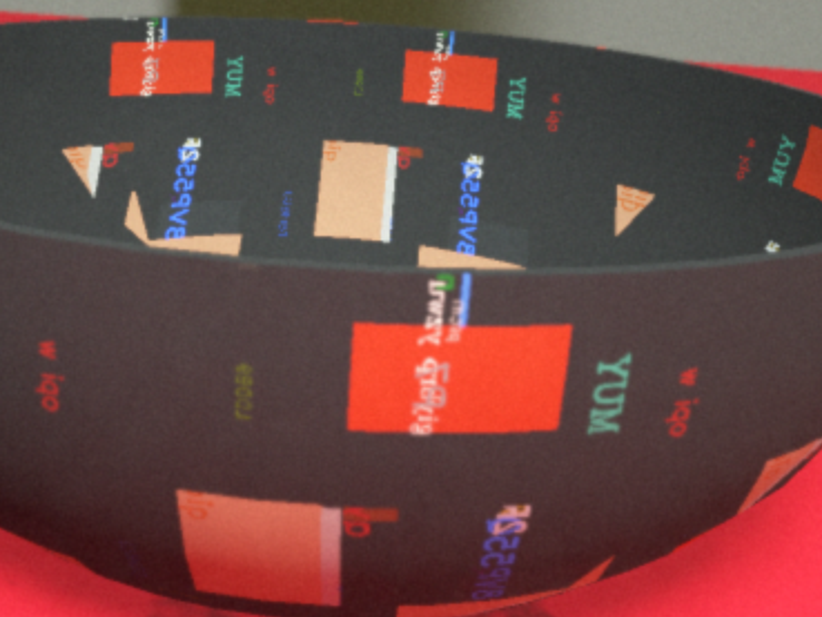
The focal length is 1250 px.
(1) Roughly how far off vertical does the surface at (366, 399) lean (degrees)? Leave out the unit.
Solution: 9
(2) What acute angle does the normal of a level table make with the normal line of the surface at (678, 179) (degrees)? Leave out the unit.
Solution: 72
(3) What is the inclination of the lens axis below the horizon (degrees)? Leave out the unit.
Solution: 20
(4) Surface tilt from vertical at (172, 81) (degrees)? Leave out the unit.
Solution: 9
